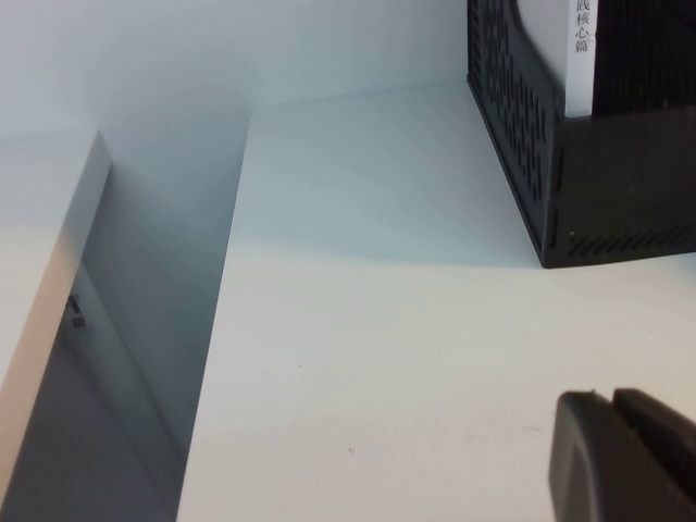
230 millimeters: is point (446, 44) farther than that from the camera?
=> Yes
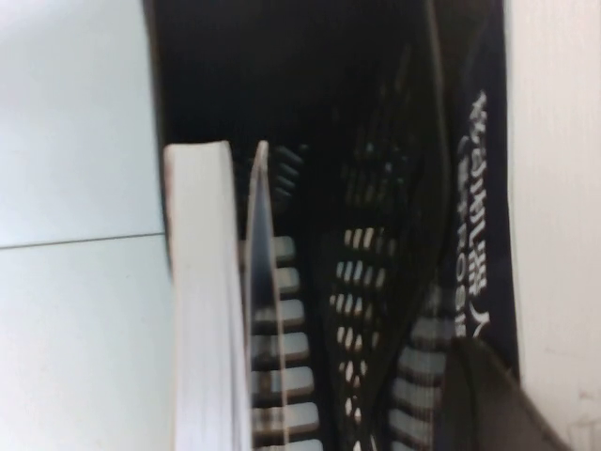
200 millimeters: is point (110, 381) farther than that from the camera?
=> Yes
